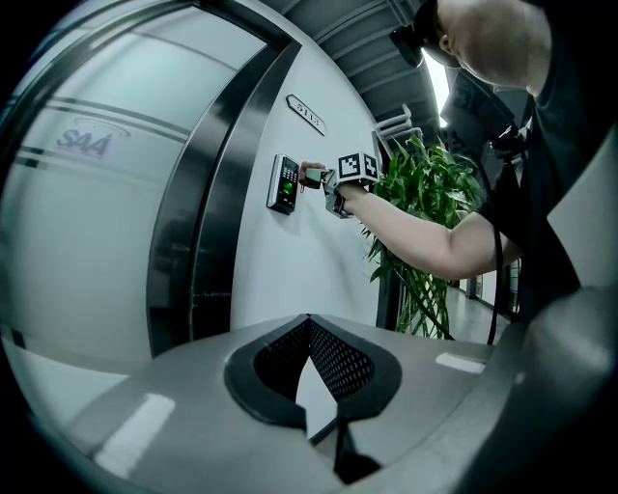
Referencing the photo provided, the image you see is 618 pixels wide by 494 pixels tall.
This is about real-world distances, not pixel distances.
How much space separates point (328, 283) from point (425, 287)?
0.490m

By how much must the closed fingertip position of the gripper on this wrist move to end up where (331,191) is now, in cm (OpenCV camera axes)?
(4.7, -18.6, 22.9)

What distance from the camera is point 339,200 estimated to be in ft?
1.171

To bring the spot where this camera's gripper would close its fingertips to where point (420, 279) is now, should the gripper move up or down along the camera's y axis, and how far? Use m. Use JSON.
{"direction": "down", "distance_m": 0.110}

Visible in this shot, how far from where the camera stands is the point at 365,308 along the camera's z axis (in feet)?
2.785

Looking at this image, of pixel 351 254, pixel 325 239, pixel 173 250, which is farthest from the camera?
pixel 351 254

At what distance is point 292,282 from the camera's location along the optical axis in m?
0.449

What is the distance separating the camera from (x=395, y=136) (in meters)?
1.632

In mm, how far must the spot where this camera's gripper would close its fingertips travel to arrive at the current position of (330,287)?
501

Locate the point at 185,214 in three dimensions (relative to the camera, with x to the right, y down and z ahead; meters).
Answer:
(-0.272, -0.069, 0.262)

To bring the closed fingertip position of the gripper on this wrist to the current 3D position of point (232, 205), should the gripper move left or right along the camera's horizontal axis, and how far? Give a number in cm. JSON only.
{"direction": "left", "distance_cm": 17.9}

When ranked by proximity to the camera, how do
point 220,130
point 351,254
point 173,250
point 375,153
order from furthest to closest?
1. point 375,153
2. point 351,254
3. point 220,130
4. point 173,250

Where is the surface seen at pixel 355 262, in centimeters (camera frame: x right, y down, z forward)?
(25.2, 9.3, 76.2)

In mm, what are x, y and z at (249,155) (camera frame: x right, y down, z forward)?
(-153, -233, 326)

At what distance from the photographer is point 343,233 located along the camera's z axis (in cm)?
68.4

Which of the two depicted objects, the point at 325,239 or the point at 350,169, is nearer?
the point at 350,169

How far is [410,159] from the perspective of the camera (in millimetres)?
535

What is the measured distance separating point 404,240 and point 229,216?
0.371 m

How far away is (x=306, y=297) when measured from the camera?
1.597ft

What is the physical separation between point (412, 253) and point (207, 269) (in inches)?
16.35

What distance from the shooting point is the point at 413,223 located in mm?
259

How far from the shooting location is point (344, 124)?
0.828 m

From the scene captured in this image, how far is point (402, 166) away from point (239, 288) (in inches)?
32.65

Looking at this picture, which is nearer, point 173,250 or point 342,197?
point 173,250

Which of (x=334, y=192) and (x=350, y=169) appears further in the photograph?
(x=334, y=192)

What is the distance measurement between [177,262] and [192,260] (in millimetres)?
40

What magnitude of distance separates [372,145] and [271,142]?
4.376 ft
